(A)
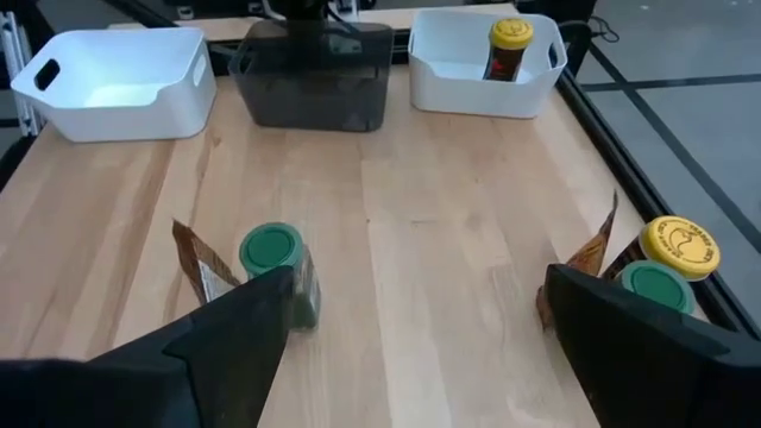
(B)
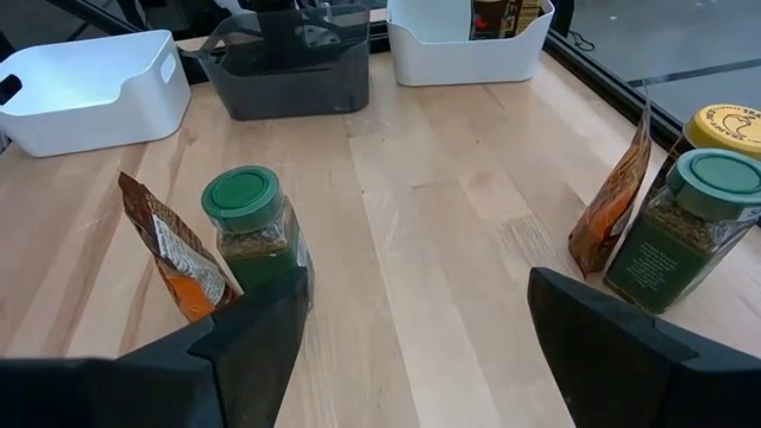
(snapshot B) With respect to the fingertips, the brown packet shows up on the right side of the frame.
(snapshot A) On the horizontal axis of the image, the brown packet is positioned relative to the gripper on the right.
